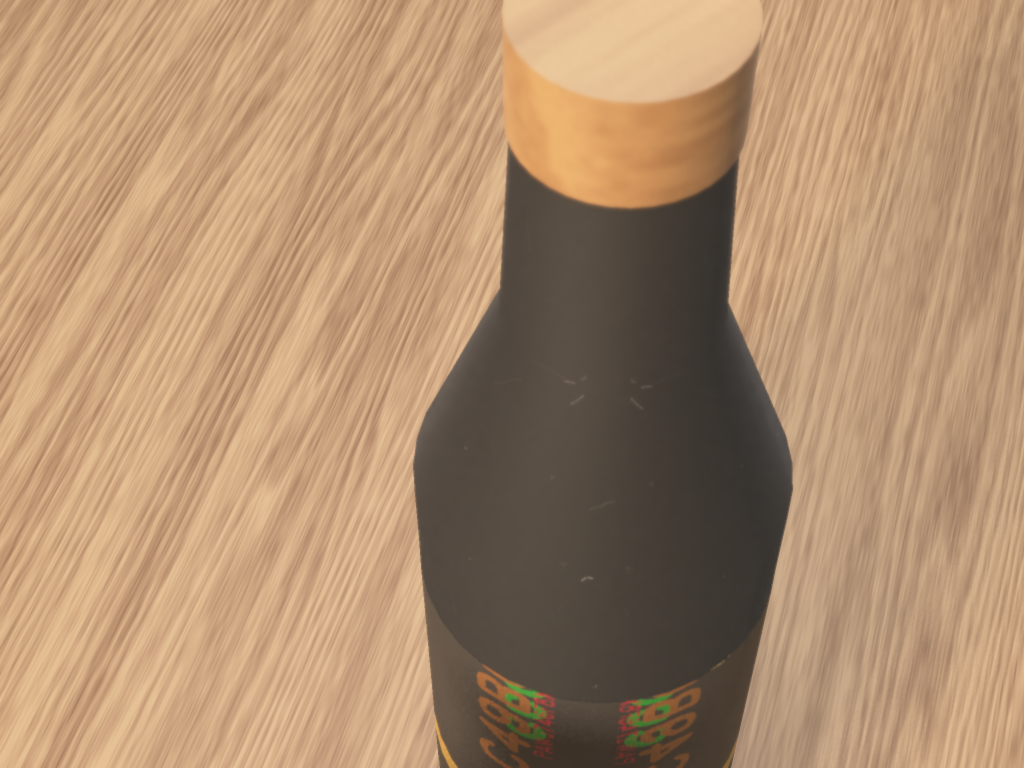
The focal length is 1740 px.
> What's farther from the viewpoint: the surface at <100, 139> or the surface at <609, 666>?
the surface at <100, 139>
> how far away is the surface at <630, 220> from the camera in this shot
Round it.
21 cm
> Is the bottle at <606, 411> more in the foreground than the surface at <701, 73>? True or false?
false
